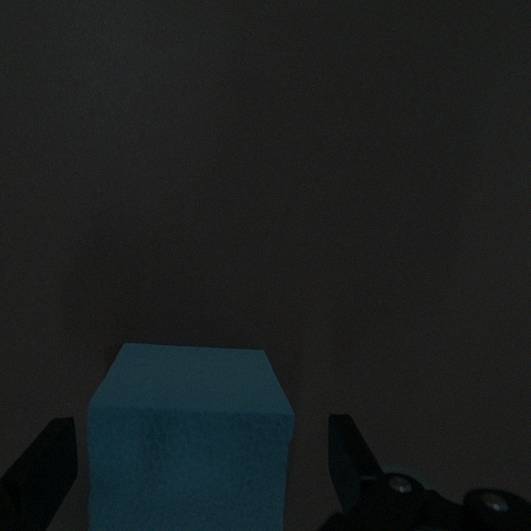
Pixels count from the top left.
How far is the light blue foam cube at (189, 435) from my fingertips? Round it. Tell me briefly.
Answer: approx 4 cm
